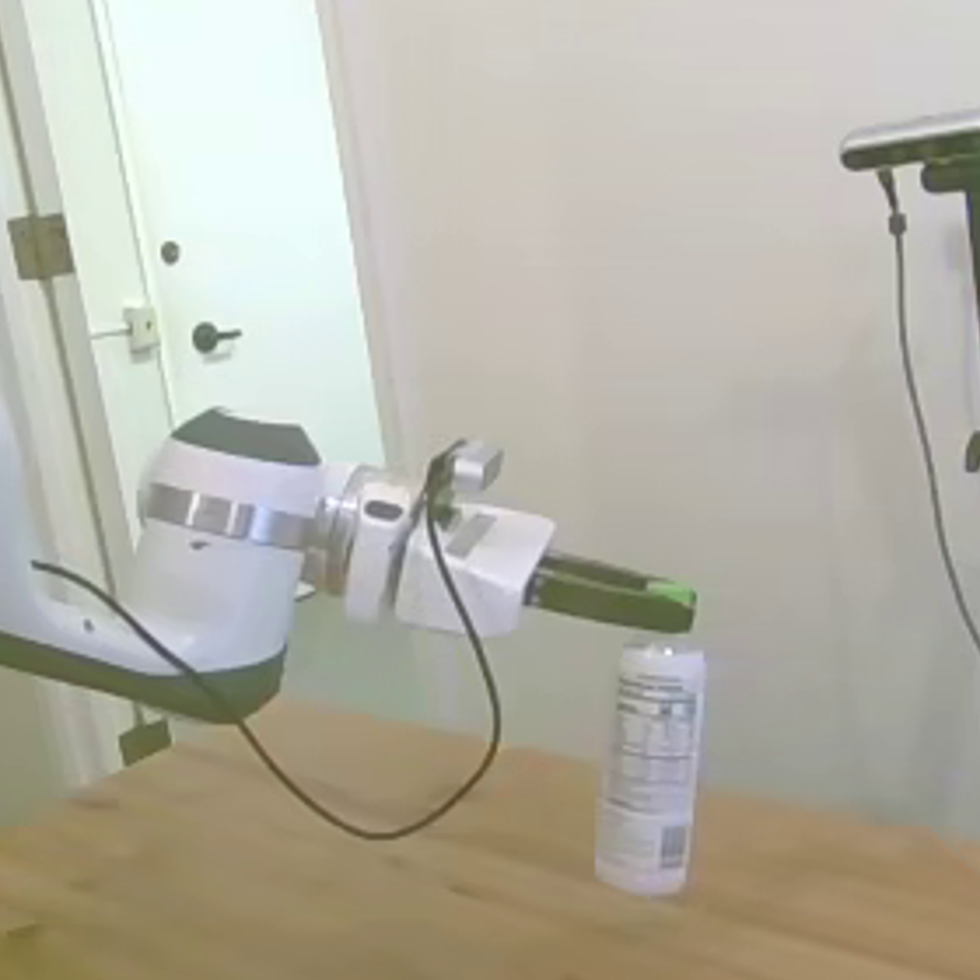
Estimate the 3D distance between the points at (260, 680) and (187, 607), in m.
0.060
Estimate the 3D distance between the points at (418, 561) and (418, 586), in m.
0.014
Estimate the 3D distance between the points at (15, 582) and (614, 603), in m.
0.358
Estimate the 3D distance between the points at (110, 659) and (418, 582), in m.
0.178
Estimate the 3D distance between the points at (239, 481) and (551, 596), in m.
0.205
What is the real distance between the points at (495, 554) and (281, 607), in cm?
13.5
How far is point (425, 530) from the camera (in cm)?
82.7
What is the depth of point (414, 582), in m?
0.797
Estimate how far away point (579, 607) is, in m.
0.850
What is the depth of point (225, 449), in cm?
76.9
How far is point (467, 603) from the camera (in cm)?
78.8
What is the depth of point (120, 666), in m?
0.732
